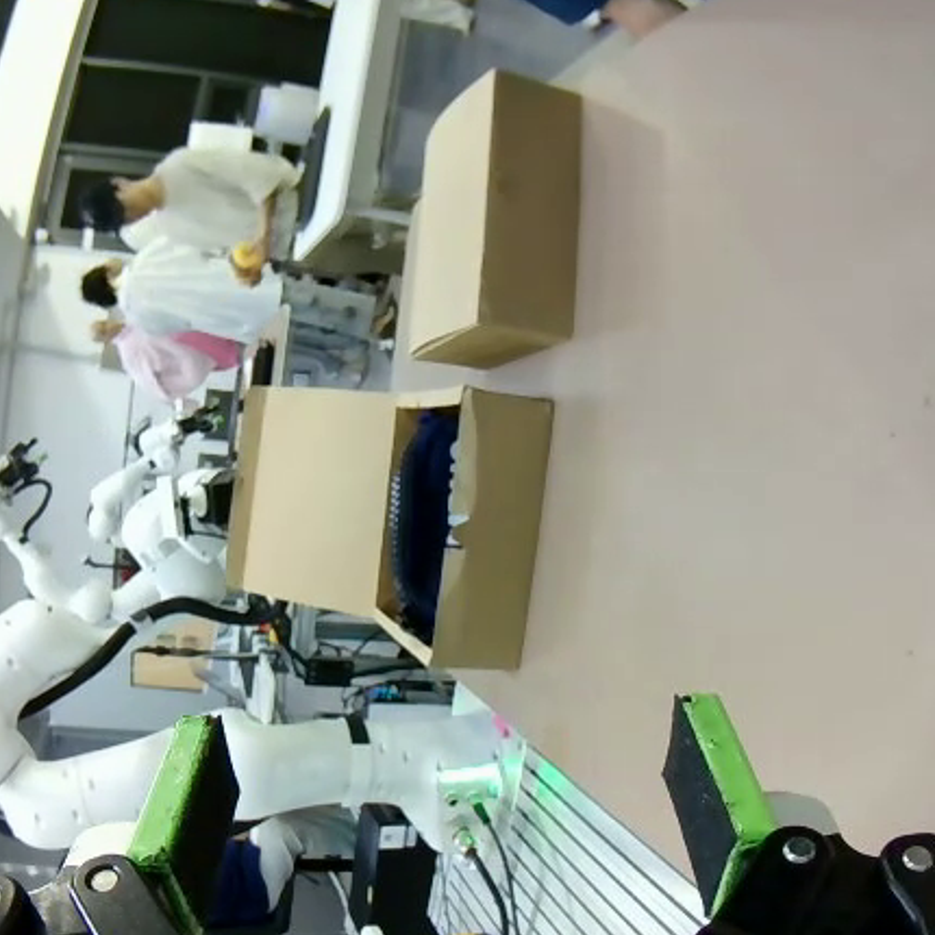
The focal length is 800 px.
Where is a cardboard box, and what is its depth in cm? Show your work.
Position in the image: (320, 451)
Opposite edges: (373, 618), (401, 396)
Size in pixels = √((401 - 373)² + (618 - 396)²) = 224 px
Physical size ≈ 23.2 cm
Distance = focal length × physical size / size in pixels = 800 × 23.2 / 224 = 82.9 cm
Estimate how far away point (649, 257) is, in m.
0.543
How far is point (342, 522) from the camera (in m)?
0.895
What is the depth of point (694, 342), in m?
0.488
